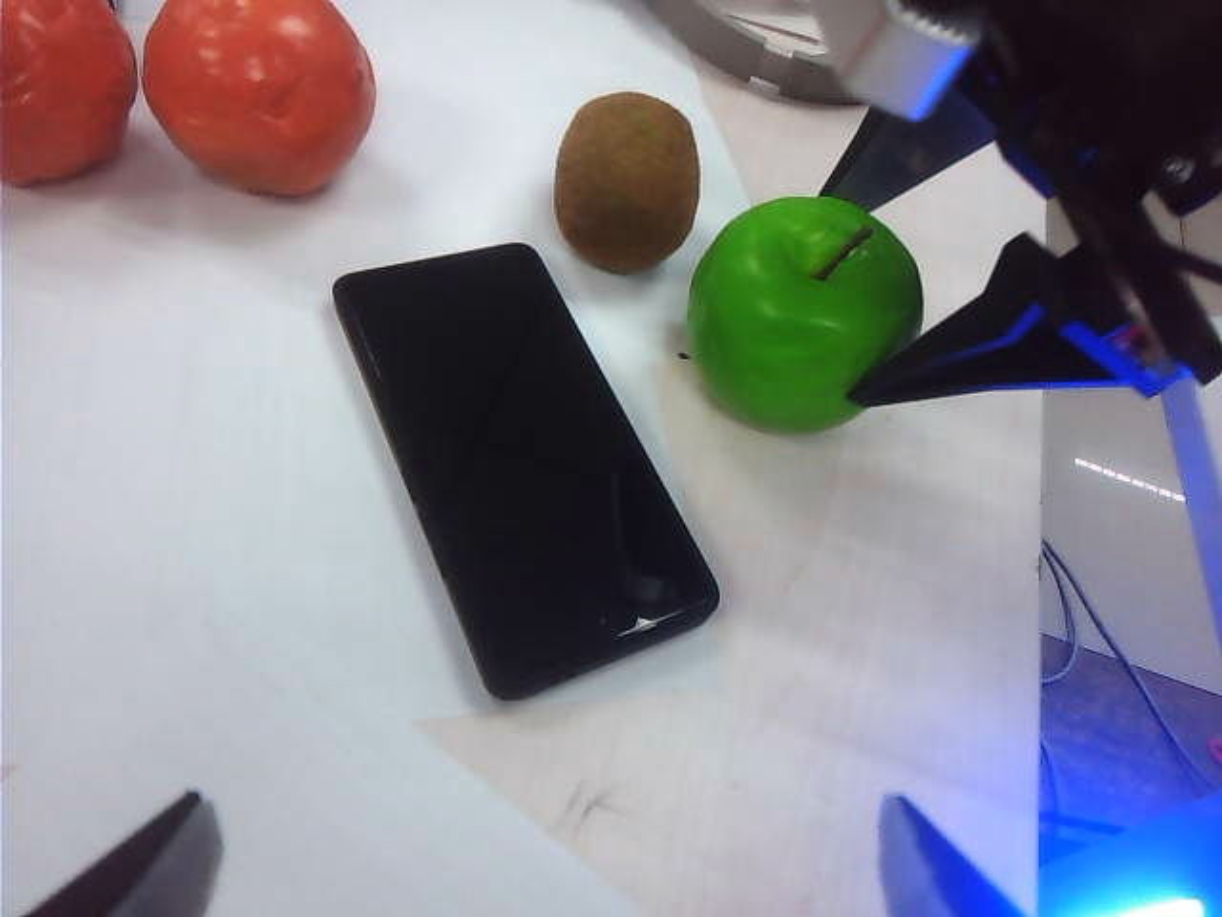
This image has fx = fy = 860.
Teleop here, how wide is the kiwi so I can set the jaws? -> 5.6 cm
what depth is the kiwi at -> 32.0 cm
